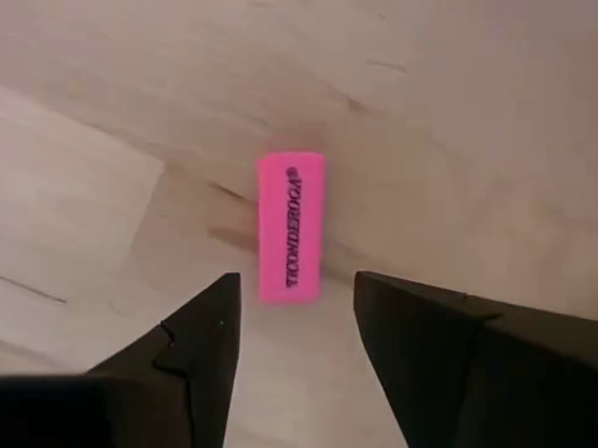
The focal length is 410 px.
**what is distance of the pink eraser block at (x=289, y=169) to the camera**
127 millimeters

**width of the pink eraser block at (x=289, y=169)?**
21 millimeters

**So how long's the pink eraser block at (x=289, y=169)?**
51 millimeters

